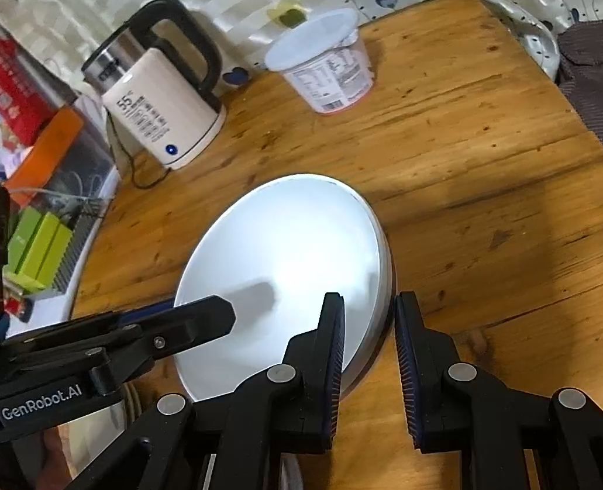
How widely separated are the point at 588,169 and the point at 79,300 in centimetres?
72.7

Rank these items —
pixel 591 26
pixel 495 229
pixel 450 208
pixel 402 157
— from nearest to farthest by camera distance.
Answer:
1. pixel 495 229
2. pixel 450 208
3. pixel 402 157
4. pixel 591 26

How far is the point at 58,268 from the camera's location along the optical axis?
62.2 centimetres

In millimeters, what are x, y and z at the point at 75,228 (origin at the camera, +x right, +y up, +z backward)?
(-497, 22, -671)

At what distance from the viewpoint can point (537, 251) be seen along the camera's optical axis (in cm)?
19.5

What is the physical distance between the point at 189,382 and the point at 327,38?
0.330 m

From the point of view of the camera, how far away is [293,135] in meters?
0.418

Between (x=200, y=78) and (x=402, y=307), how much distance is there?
22.15 inches

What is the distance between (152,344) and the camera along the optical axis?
0.134 meters

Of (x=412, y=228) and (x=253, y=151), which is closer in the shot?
(x=412, y=228)

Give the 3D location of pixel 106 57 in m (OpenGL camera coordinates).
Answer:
(-0.296, 0.256, -0.415)

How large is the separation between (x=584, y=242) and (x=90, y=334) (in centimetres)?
29.7

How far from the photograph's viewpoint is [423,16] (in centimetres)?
42.2

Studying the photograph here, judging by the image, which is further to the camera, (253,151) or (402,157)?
(253,151)

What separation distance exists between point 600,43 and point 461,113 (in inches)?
16.18

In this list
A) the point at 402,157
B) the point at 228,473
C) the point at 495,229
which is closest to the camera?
the point at 228,473

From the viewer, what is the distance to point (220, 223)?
0.185 m

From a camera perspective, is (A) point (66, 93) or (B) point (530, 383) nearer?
(B) point (530, 383)

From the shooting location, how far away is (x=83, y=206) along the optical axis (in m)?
0.727

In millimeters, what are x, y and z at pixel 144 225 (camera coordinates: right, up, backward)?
(-246, 24, -525)

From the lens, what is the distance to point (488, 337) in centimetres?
19.0

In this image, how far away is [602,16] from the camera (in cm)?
42.1

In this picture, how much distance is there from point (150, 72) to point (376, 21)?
357mm
